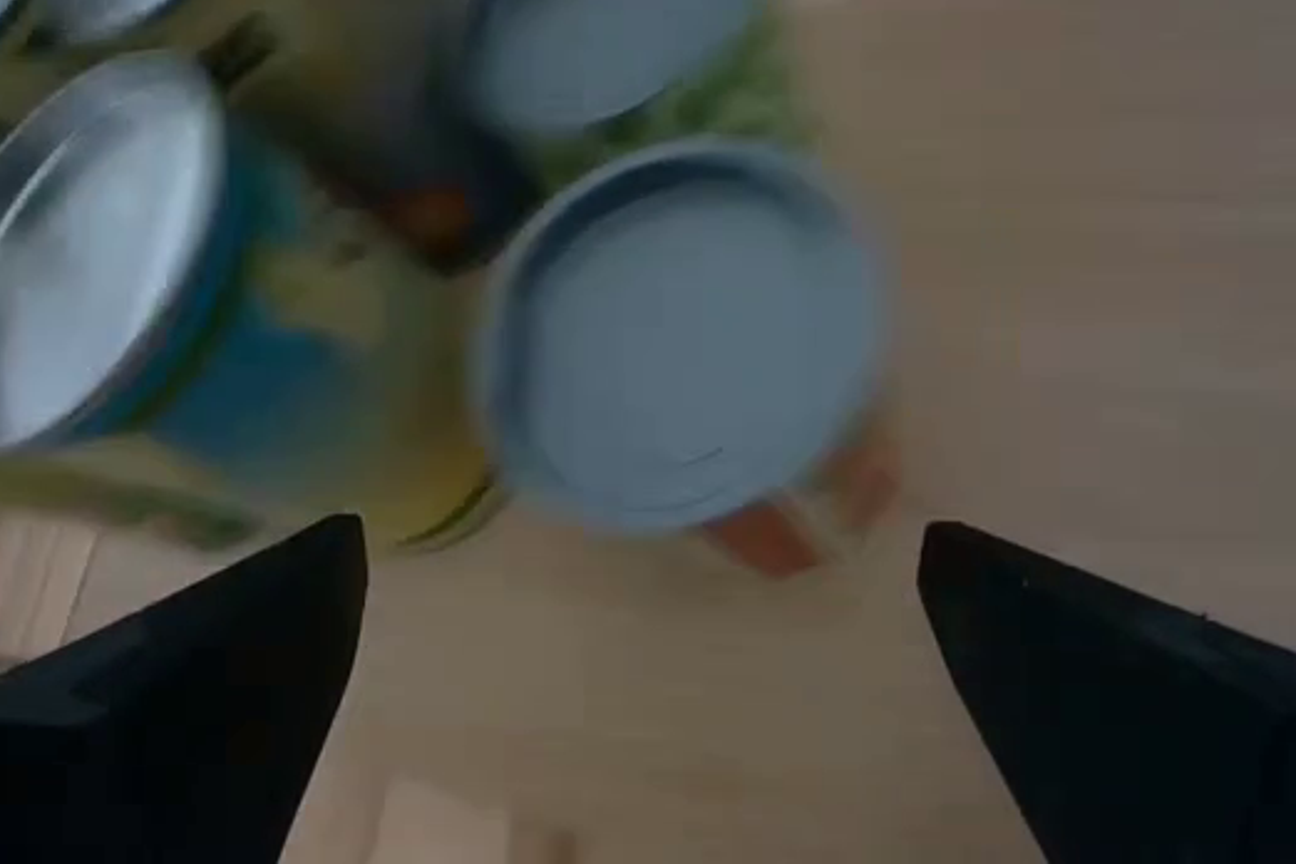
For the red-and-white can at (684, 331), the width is 6.4 cm.
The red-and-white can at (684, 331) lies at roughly 12.6 cm from the camera.
